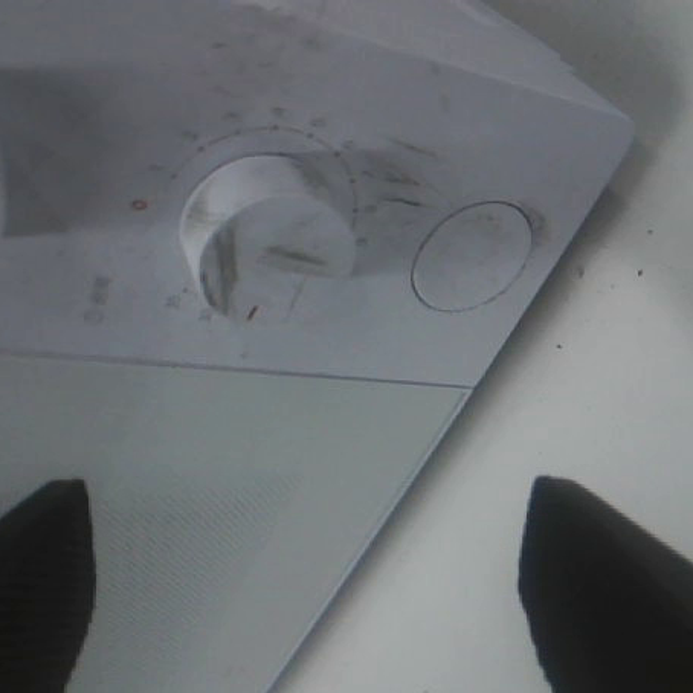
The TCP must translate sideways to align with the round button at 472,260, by 4.8 cm to the right.
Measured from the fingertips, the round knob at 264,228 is 6.8 cm away.
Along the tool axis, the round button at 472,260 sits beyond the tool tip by 9.8 cm.
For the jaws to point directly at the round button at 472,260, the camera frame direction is up.
